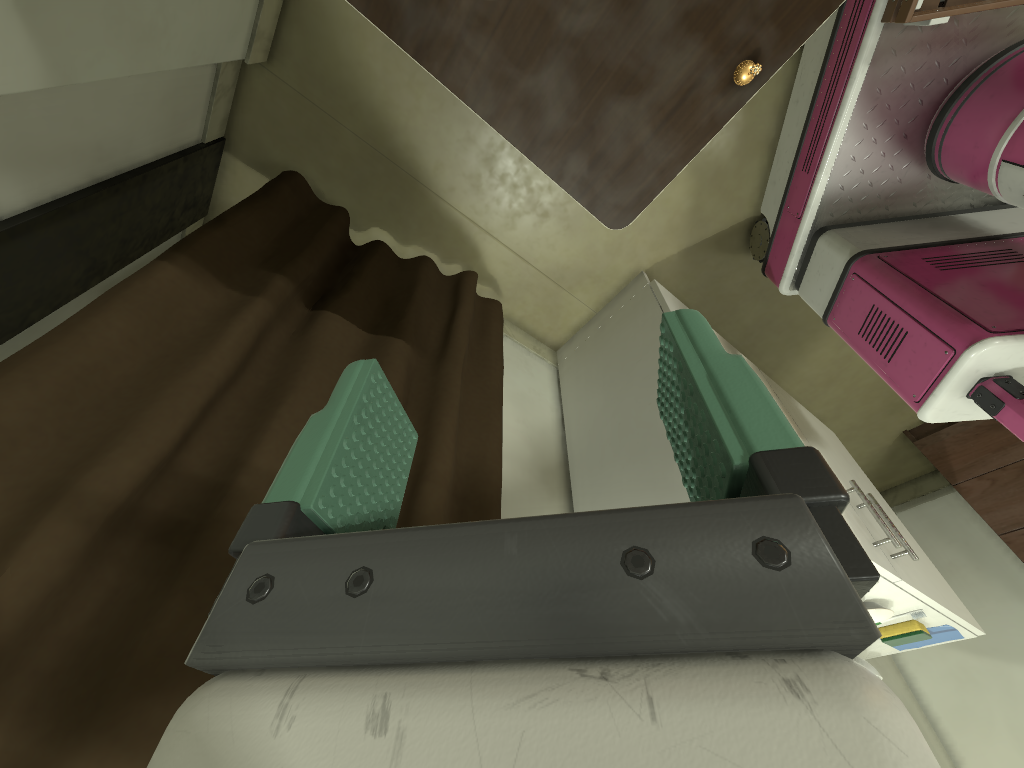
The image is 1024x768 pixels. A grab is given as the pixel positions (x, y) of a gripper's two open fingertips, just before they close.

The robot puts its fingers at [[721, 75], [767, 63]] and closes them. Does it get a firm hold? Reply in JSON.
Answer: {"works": true}

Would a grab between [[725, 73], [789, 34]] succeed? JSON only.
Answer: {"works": false, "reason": "slips"}

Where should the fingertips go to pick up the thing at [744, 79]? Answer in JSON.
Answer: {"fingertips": [[720, 80], [767, 65]]}

